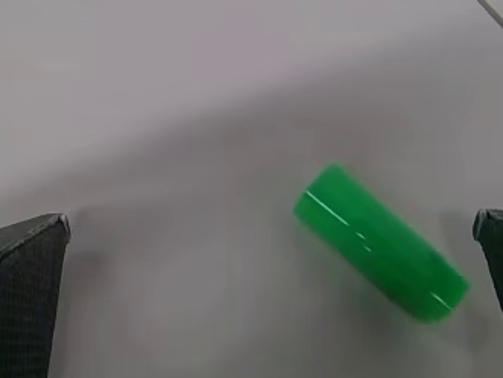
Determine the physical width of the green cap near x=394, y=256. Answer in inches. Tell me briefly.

0.5 inches or so.

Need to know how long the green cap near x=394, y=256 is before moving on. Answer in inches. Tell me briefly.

Roughly 1.3 inches at its longest.

